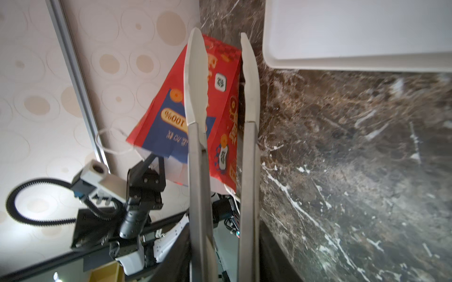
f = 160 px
Report the depth value at the white tray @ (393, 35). Answer in m. No need to be exact.

I'd estimate 0.14 m.

How far would my fingertips travel in a straight line to get to the red paper bag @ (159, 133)? Answer in m. No need to be exact.

It measures 0.18 m.

Which way to the white tray from the tool tip, left or right?

My answer: right.

